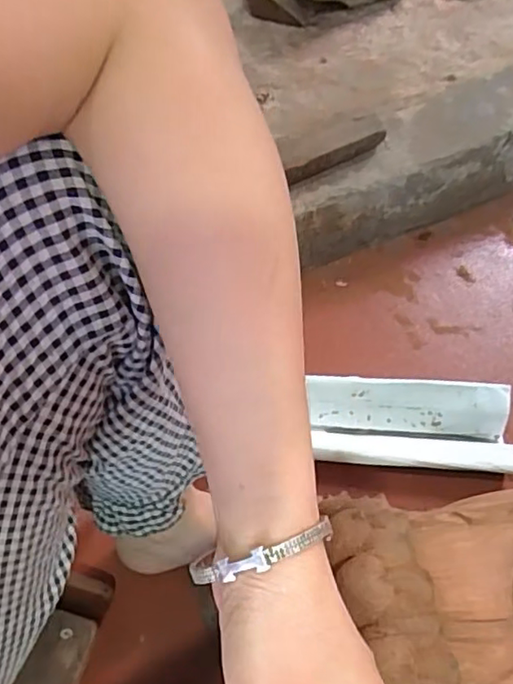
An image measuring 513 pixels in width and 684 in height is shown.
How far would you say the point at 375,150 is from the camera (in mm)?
743

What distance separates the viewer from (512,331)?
2.400ft

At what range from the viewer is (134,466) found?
0.37 m

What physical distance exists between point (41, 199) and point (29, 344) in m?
0.06

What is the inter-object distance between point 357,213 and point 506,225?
230 mm

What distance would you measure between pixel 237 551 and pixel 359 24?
40.27 inches

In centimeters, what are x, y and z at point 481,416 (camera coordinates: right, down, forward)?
(23.4, 8.1, 63.6)

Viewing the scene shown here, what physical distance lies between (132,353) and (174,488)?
0.630ft

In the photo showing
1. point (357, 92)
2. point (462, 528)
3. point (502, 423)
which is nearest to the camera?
point (462, 528)

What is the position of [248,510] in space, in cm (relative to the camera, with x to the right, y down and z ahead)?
(-0.3, 6.3, 21.7)

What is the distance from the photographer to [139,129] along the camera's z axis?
0.22 meters

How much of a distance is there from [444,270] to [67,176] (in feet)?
2.08

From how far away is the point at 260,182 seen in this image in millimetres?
220

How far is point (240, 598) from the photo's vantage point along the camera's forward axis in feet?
0.68

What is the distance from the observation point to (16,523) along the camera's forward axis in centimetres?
28.9

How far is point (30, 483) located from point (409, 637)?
22.8 centimetres

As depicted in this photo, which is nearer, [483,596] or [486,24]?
[483,596]

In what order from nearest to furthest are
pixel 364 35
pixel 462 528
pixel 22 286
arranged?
pixel 22 286 < pixel 462 528 < pixel 364 35

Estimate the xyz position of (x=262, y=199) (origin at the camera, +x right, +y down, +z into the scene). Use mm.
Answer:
(2, -50, 220)

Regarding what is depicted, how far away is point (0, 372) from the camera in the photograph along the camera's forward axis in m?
0.24

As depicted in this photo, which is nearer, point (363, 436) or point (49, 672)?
point (49, 672)

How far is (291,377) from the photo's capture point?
0.737ft

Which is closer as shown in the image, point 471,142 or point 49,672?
point 49,672
